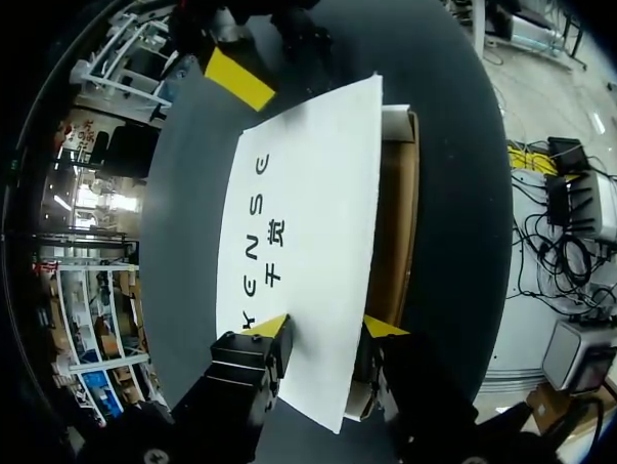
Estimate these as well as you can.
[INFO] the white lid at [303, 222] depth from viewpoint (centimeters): 11.6
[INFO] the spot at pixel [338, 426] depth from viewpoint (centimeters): 8.6
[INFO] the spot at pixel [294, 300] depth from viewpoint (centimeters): 11.5
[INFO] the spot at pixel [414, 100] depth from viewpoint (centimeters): 13.7
